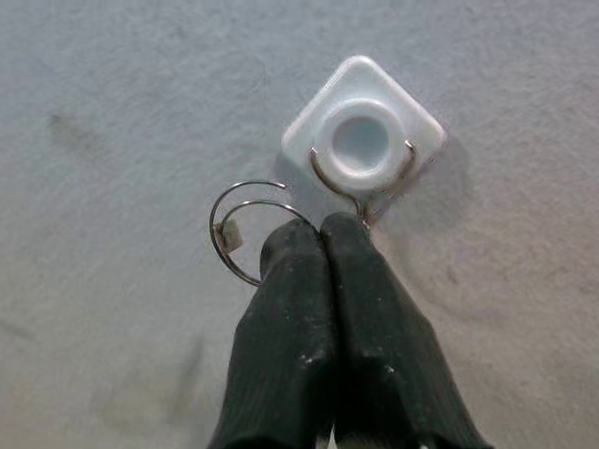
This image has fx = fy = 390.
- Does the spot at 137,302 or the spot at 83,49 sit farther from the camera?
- The spot at 137,302, I'd say.
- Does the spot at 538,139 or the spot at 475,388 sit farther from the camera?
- The spot at 475,388, I'd say.
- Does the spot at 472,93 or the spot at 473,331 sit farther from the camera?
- The spot at 473,331, I'd say.
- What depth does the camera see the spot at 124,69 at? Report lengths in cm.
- That's 12.8 cm.
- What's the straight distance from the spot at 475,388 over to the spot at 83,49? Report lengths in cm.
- Just about 18.2 cm.
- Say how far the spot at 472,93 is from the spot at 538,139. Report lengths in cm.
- Estimated: 2.4 cm.
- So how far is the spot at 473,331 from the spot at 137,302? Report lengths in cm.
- Around 13.4 cm.
